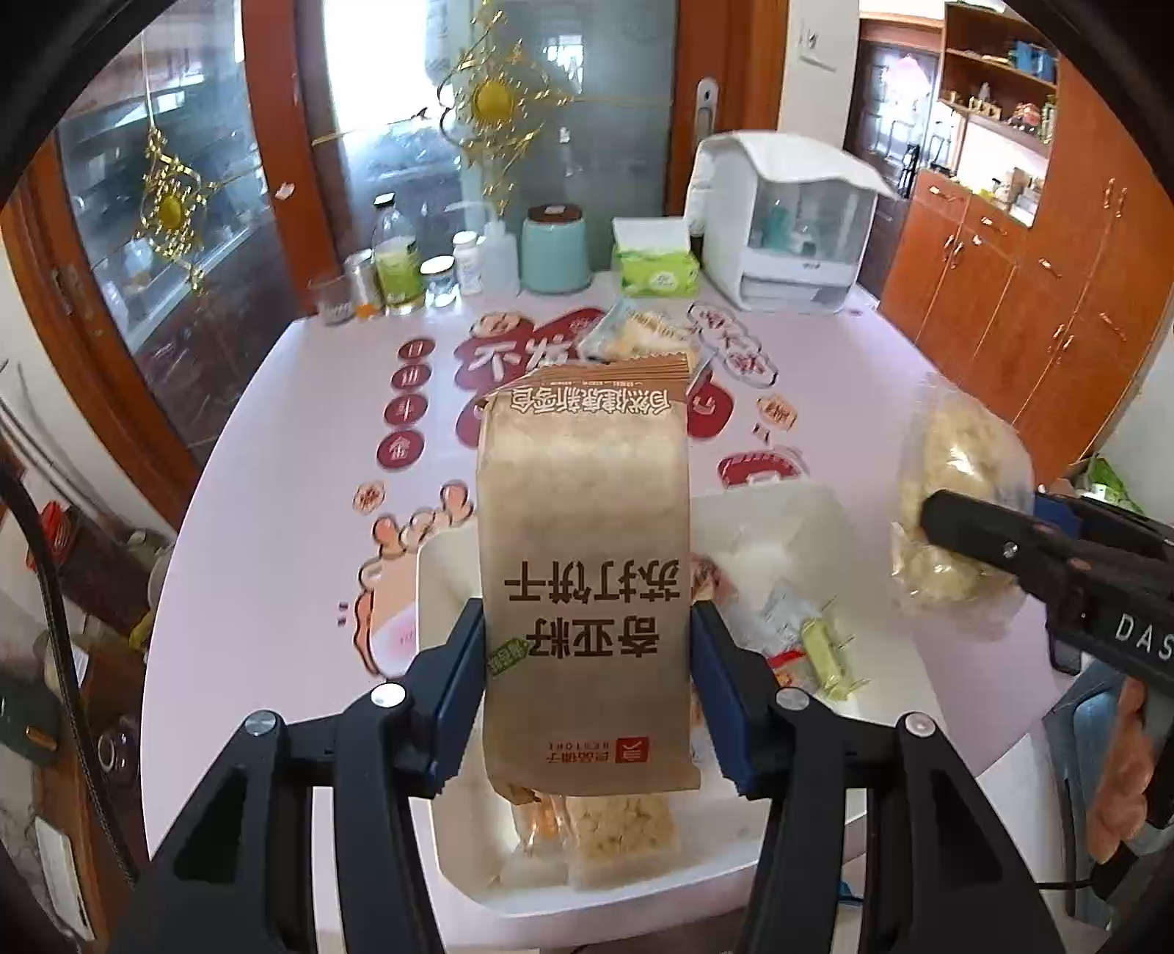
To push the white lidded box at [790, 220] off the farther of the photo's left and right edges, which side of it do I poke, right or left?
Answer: right
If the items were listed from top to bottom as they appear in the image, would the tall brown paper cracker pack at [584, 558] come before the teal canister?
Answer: no
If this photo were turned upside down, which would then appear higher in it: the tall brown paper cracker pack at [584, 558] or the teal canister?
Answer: the tall brown paper cracker pack
